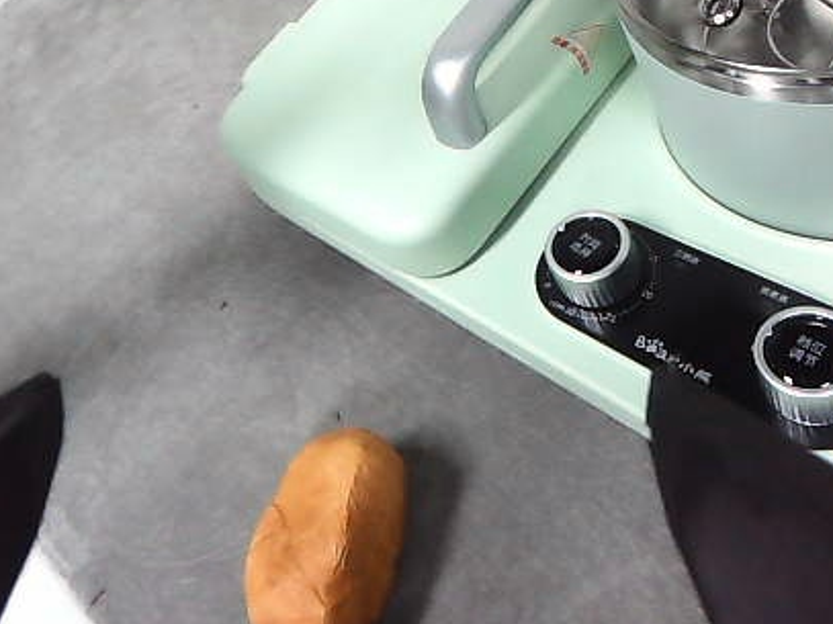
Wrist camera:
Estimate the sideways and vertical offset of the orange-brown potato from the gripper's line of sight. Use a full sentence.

The horizontal and vertical correction to target the orange-brown potato is 0.4 inches left and 7.5 inches down.

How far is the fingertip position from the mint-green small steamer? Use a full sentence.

The straight-line distance between the gripper tips and the mint-green small steamer is 8.9 inches.

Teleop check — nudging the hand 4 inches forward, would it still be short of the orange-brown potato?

Yep

